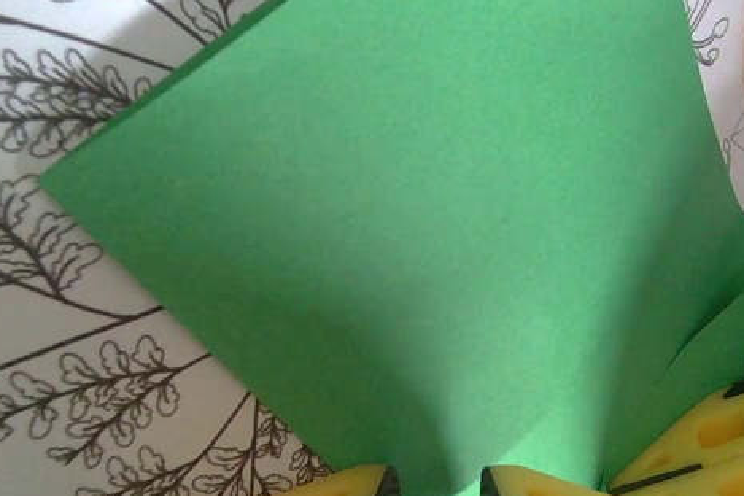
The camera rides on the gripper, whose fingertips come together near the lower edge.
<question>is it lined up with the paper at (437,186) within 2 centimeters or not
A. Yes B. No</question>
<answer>B</answer>
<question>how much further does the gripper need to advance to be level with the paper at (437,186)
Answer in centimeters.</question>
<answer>1.4 centimeters.</answer>
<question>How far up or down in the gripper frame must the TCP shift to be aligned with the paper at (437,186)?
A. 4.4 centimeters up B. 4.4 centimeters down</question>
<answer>A</answer>
